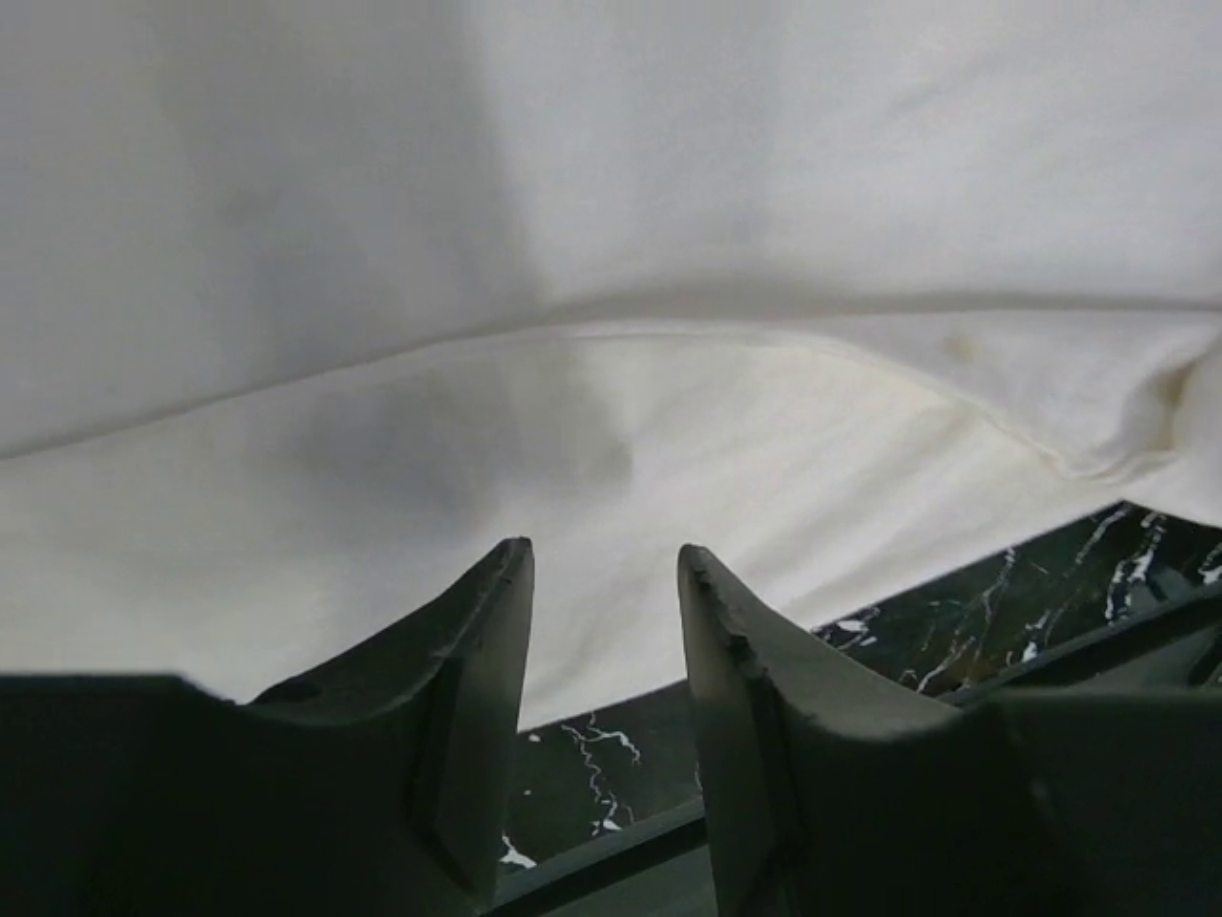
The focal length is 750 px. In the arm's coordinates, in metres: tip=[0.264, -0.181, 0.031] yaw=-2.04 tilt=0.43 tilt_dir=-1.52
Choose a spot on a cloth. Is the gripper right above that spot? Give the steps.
Cloth: at (829, 295)
Spot straight below the gripper: (574, 506)
Offset right in the picture ≈ 0.058 m
Offset up in the picture ≈ 0.040 m
Picture right, in the arm's axes = (cos(yaw), sin(yaw)) = (cos(-2.04), sin(-2.04)) = (-0.452, -0.892)
Picture up, in the arm's axes = (-sin(yaw), cos(yaw)) = (0.892, -0.452)
Move = offset right × picture right + offset up × picture up = 0.058 × (-0.452, -0.892) + 0.040 × (0.892, -0.452) = (0.009, -0.070) m
Target = tip + move = (0.264, -0.181) + (0.009, -0.070) = (0.273, -0.251) m
Distance to move = √(0.009² + (-0.070)²) = 0.071 m
Lined up (within 0.02 m)? 0.071 ≥ 0.02, so no
